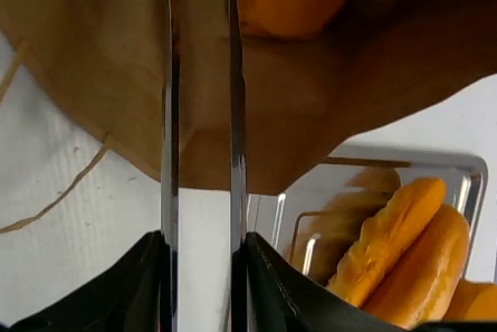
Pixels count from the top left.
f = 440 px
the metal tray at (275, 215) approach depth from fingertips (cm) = 12.7
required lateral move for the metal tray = right
